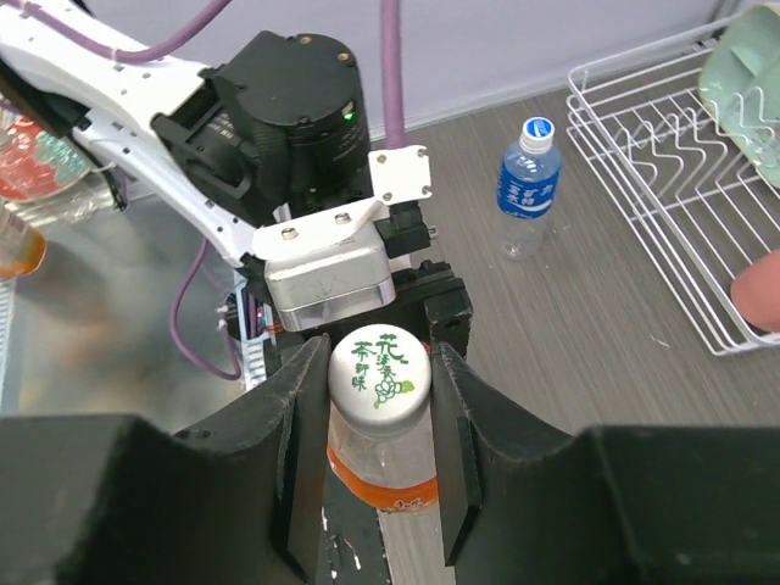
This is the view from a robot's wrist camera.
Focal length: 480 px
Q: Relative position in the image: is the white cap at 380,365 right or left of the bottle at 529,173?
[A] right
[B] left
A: [B] left
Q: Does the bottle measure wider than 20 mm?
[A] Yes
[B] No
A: [A] Yes
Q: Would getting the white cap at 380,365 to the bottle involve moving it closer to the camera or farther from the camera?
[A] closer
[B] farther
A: [B] farther
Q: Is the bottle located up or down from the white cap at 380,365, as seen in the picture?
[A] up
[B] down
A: [A] up
